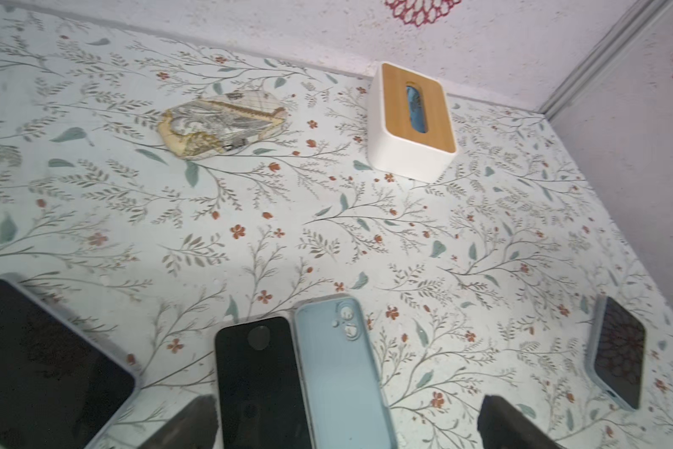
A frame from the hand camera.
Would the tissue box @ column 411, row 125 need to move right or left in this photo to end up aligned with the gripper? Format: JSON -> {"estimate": "left"}
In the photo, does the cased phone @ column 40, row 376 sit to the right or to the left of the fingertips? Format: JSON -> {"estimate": "left"}
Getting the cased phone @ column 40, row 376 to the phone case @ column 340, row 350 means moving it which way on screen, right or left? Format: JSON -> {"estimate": "right"}
